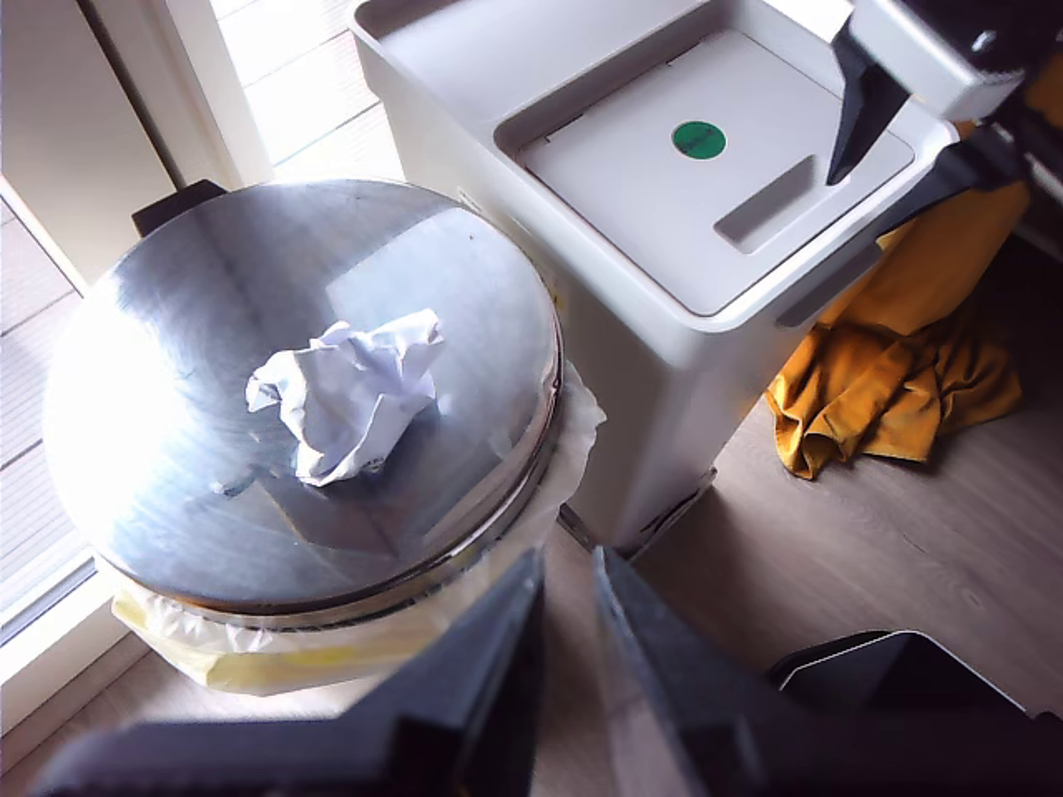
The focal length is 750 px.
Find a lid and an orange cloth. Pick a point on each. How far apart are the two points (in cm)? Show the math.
Lid: at (178, 482), depth: about 39.6 cm
Orange cloth: at (894, 369), depth: about 119.2 cm
Gap in the image plane: about 74.6 cm
Depth gap = 119.2 - 39.6 = 79.6 cm
Straight-line distance = sqrt(gap in the image plane^2 + depth gap^2) = sqrt(74.6^2 + 79.6^2) = 109.1 cm
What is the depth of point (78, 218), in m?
0.578
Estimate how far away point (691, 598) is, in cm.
103.8
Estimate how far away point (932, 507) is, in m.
1.111
